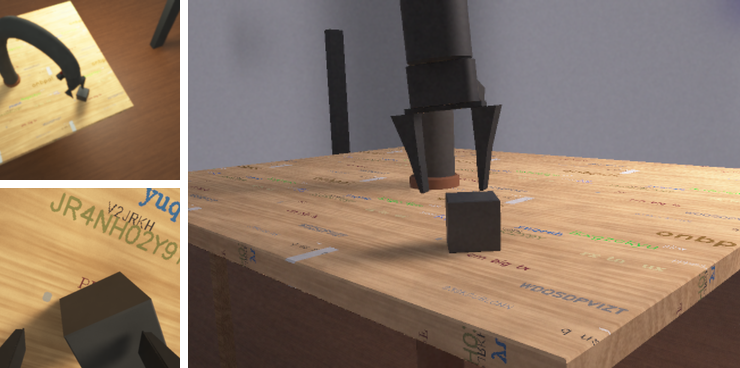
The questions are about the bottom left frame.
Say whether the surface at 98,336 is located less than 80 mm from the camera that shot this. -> No
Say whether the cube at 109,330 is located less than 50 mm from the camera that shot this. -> No
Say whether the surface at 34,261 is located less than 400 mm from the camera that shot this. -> Yes
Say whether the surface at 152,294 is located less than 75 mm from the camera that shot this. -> No
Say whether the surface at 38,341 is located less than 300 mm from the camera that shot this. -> Yes
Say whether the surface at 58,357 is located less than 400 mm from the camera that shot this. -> Yes
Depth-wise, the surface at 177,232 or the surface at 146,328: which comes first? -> The surface at 146,328
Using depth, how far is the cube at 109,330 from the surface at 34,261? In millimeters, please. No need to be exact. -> 77 mm
